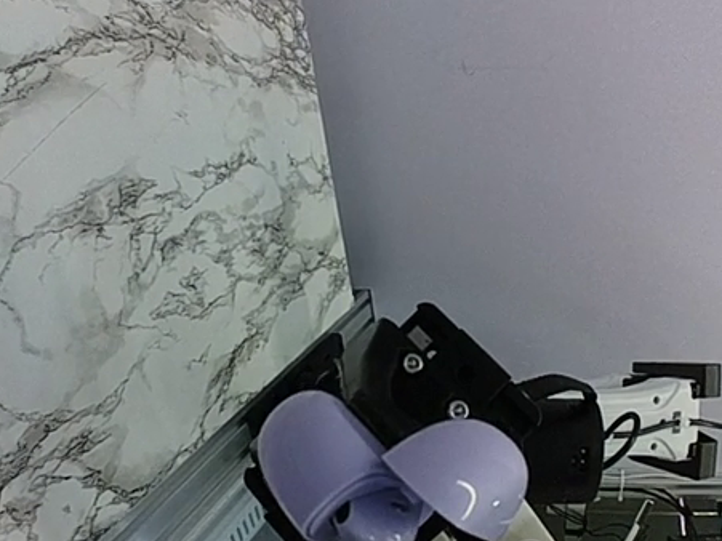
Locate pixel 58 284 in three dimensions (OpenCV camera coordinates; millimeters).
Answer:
(-191, 6, 306)

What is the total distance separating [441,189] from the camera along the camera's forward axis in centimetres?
67.5

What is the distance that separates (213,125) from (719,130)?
0.552 metres

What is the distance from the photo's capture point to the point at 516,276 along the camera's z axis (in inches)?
26.46

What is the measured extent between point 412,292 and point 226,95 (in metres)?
0.378

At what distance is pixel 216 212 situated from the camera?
458mm

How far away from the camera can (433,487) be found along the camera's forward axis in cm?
8.2

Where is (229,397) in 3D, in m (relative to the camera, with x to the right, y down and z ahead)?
(-0.117, 0.112, 0.460)

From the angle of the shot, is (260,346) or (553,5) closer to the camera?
(260,346)

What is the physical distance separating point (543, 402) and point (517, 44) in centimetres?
48.2

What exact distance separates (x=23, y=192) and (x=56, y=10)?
128 mm

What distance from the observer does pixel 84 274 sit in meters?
0.325

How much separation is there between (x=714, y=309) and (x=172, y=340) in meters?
0.623

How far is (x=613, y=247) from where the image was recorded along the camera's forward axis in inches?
24.21

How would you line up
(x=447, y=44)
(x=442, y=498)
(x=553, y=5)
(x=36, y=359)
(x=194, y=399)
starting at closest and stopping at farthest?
(x=442, y=498)
(x=36, y=359)
(x=194, y=399)
(x=553, y=5)
(x=447, y=44)

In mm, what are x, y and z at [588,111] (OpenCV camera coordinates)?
(265, -190, 580)

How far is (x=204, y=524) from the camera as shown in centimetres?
41.3

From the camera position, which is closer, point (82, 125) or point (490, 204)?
point (82, 125)

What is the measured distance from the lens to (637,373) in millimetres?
389

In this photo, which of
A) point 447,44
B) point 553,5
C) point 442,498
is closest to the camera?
point 442,498

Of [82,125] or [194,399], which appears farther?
[194,399]

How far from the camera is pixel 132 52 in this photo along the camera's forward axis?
14.33 inches

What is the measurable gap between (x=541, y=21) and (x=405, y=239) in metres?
0.329
